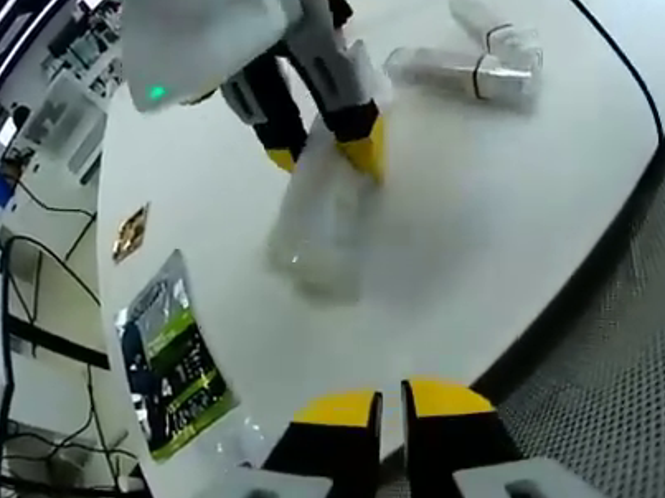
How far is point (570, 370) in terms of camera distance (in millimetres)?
139

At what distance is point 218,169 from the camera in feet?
1.111

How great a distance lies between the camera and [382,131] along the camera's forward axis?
20.3 centimetres

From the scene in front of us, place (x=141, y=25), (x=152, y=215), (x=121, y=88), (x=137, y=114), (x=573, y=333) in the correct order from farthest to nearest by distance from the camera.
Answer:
(x=121, y=88) > (x=137, y=114) > (x=152, y=215) > (x=573, y=333) > (x=141, y=25)

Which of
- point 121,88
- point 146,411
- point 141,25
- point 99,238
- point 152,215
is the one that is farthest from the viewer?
point 121,88

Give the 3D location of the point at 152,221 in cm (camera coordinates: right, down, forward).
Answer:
(-20.8, -2.7, 36.1)

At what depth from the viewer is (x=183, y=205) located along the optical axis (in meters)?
0.340

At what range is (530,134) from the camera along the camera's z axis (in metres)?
0.198

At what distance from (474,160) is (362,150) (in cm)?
7.5

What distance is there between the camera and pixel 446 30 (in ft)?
0.934

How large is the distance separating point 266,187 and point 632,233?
27.4 centimetres

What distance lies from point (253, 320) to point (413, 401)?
0.164 metres

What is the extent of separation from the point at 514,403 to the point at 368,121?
17.2 centimetres

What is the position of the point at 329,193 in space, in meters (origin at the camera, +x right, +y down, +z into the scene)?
(-0.002, -0.033, 0.207)

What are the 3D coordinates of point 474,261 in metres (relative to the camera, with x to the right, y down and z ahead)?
(0.079, 0.008, 0.184)

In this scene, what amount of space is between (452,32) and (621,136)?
197 millimetres

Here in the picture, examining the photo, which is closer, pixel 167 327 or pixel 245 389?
pixel 245 389

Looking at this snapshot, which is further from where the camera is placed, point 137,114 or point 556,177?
point 137,114

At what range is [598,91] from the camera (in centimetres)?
18.4

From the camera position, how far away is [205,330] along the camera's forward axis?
25.5cm

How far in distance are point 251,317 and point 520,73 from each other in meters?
0.254

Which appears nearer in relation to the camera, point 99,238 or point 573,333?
point 573,333

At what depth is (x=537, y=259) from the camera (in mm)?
166
